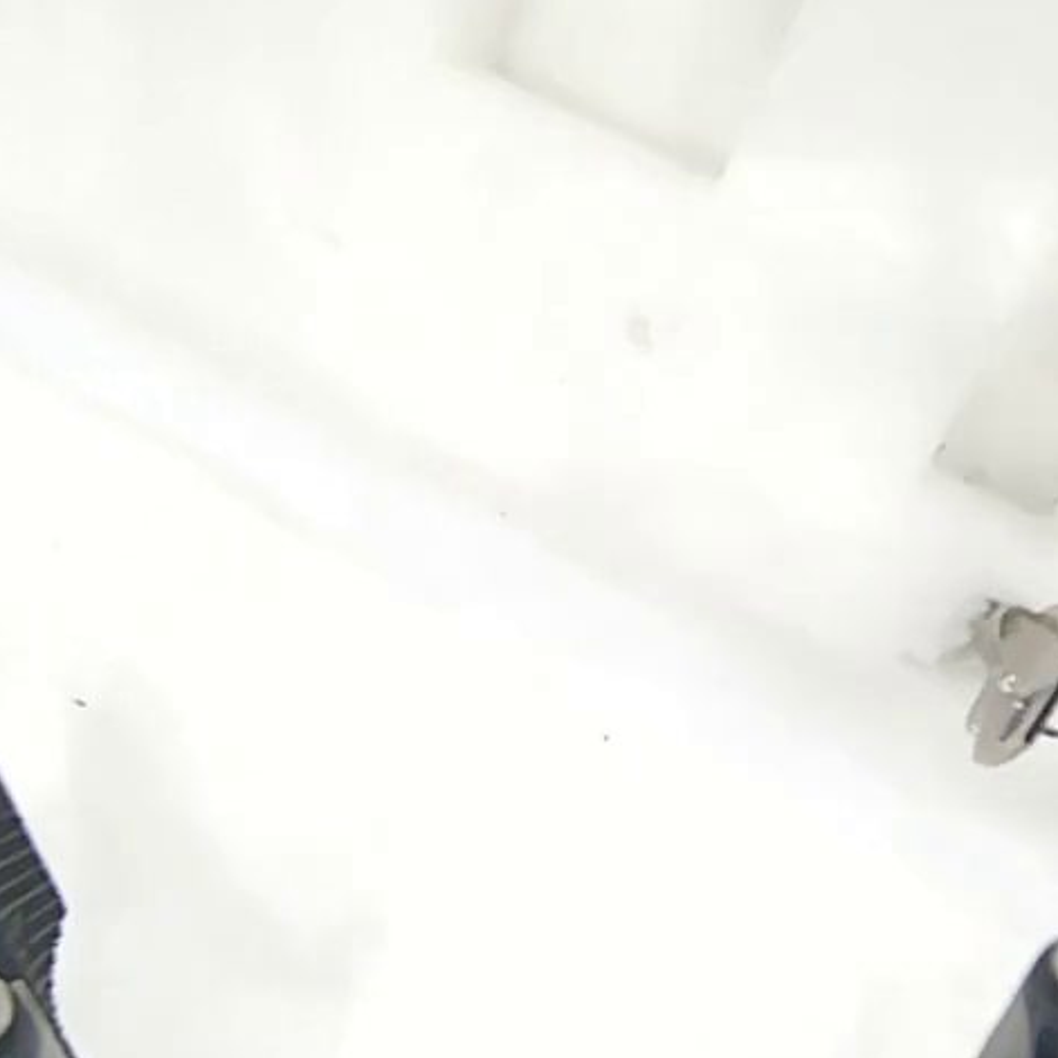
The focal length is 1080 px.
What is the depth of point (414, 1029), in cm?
30.2
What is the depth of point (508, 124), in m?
0.158
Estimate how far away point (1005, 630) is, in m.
0.158
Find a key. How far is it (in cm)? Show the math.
Pixel: (1020, 657)
Edges: (1020, 604), (1036, 742)
Apparent size = √((1036 − 1020)² + (742 − 604)²) = 139 px
Physical size ≈ 2.1 cm
Depth = focal length × physical size / apparent size = 1080 × 2.1 / 139 = 16.3 cm
